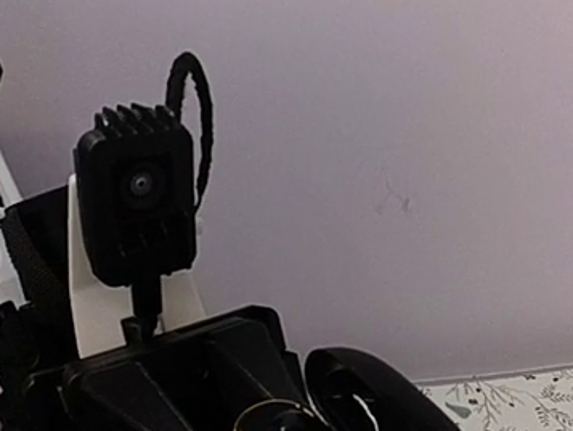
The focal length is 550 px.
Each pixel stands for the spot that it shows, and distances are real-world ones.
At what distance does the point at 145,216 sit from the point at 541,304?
63.4cm

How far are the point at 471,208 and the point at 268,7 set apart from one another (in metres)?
0.314

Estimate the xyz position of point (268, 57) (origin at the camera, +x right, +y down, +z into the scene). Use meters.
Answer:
(-0.019, -0.152, 0.516)

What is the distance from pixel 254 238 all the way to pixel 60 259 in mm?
357

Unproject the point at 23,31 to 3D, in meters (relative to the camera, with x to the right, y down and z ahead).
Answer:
(-0.261, -0.174, 0.474)

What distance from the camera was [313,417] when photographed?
0.369ft

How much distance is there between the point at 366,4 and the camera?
1.656ft

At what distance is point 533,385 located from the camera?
23.59 inches

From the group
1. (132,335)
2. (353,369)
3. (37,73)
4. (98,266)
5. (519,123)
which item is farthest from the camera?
(519,123)

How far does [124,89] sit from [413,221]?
1.105 ft

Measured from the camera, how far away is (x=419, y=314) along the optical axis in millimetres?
639

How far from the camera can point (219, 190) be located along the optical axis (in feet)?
1.834

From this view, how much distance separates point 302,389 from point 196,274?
1.469 feet

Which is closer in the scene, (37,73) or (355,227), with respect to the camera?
(37,73)

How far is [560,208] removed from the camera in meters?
0.612

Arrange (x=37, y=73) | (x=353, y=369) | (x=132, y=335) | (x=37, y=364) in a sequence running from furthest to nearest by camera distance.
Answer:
(x=37, y=73) > (x=37, y=364) > (x=132, y=335) > (x=353, y=369)

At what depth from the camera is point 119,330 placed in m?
0.188

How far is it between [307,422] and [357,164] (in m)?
0.470

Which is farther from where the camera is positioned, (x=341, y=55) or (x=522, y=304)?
(x=522, y=304)

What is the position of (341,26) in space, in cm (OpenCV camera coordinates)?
(5.0, -18.4, 51.1)

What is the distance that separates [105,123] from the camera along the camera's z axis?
0.506ft

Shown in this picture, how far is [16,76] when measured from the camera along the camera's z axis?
1.606ft

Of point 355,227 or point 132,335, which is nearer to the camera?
point 132,335
